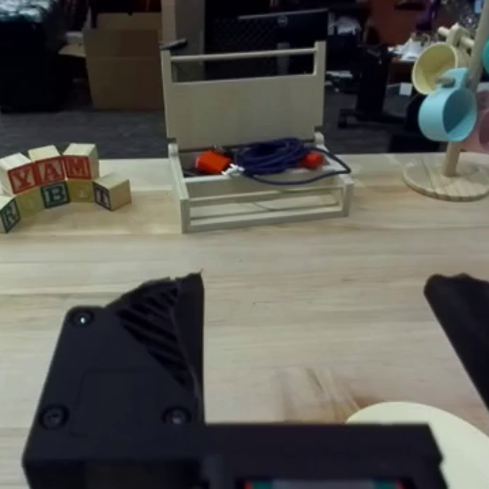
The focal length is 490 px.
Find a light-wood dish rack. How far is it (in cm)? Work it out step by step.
Position in the image: (224, 113)
Edge pixels: (171, 142), (318, 127)
Size in the image = sqrt((318 - 171)**2 + (142 - 127)**2) = 148 px
Physical size ~ 17.6 cm
Distance = focal length * physical size / size in the image = 490 * 17.6 / 148 = 58.3 cm
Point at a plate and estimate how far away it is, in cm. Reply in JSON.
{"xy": [477, 466], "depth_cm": 30.7}
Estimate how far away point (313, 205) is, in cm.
53.4
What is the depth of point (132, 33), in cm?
254.8
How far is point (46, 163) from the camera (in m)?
0.538
